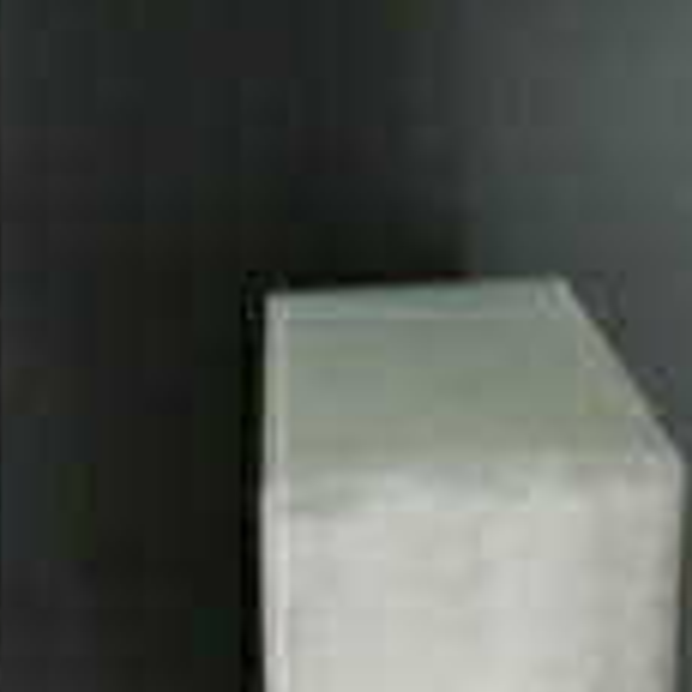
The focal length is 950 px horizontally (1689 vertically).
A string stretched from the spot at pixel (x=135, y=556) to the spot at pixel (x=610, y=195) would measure 6.1 centimeters.
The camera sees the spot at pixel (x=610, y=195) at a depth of 10.9 centimeters.
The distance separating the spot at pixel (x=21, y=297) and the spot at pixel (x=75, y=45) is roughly 1.7 centimeters.
